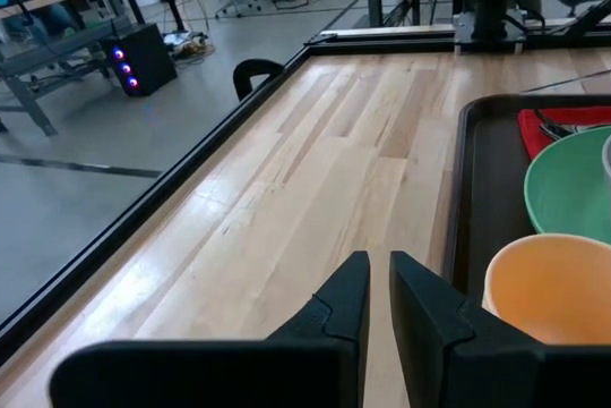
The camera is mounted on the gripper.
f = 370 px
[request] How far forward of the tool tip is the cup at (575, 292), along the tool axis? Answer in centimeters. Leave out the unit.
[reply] 9.2
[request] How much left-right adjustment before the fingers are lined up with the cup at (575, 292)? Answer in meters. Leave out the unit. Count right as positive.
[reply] 0.125
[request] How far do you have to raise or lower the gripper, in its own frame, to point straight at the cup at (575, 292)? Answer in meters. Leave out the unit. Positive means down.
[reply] 0.068
